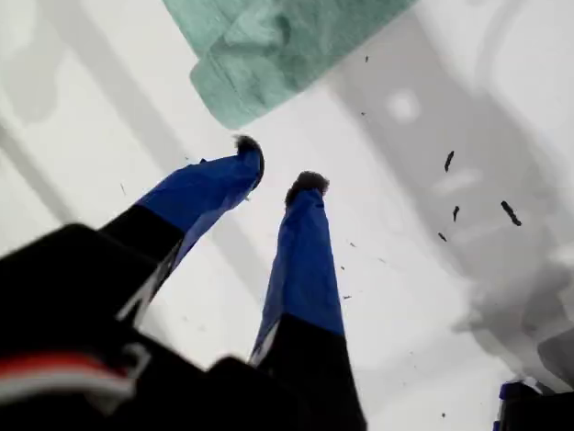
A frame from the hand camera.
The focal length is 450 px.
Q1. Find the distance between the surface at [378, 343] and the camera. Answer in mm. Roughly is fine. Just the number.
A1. 281

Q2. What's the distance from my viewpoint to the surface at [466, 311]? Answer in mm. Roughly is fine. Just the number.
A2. 241

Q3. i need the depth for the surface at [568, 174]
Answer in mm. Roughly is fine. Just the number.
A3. 184

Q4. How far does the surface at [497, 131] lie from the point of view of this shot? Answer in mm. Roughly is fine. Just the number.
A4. 185

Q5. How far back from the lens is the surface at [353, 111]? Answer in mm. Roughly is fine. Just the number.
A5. 205

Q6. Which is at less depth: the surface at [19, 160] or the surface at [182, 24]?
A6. surface at [182, 24]

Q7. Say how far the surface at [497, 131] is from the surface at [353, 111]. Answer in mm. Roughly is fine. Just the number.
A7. 60

